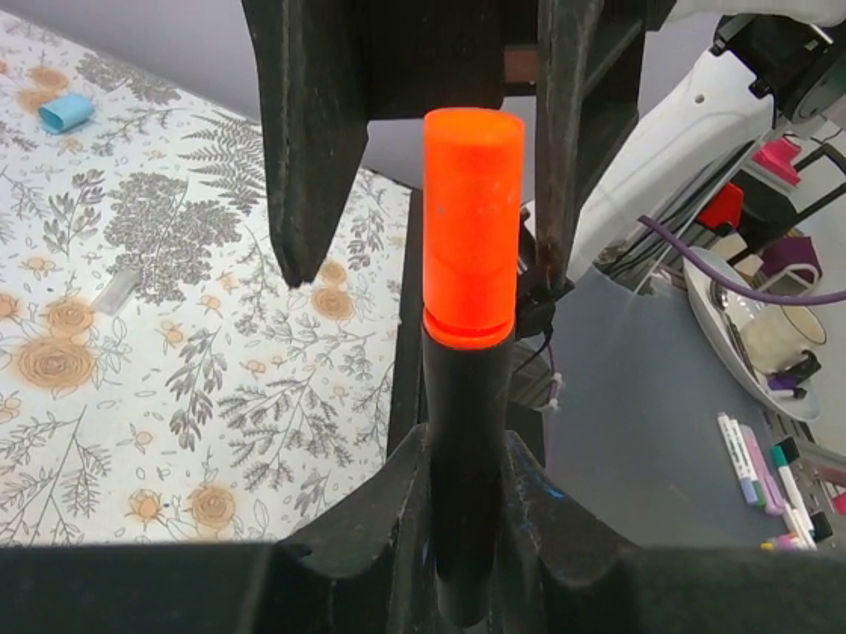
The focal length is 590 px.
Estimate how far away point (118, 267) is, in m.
0.451
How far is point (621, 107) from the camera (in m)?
0.157
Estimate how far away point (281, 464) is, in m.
0.421
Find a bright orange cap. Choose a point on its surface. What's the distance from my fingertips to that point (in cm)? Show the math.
Where the fingertips would meet: at (466, 439), depth ≈ 14.9 cm
Bright orange cap: at (475, 147), depth ≈ 8.2 cm
Forward = object depth − fingertip depth = 8.2 − 14.9 = -6.7 cm
Right of the fingertips ≈ 0.2 cm
Down from the fingertips ≈ -4.8 cm
Total distance = √(forward² + right² + down²) = √((-6.7)² + 0.2² + (-4.8)²) = 8.2 cm
